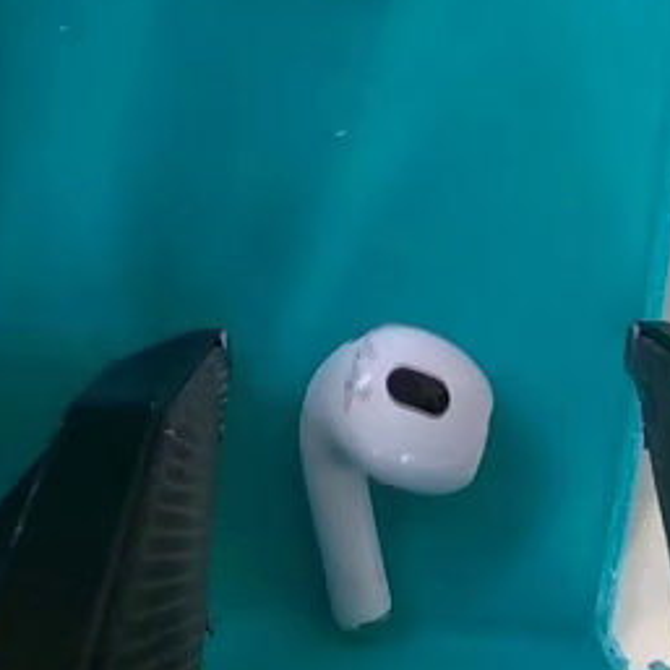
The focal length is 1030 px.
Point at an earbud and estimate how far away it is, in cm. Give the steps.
Position in the image: (389, 452)
Opposite edges: (318, 544), (448, 342)
Apparent size = √((448 − 318)² + (544 − 342)²) = 240 px
True size ≈ 2.6 cm
Depth = focal length × true size / apparent size = 1030 × 2.6 / 240 = 11.2 cm
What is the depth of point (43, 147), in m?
0.114
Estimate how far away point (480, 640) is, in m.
0.118
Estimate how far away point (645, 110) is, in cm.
11.9
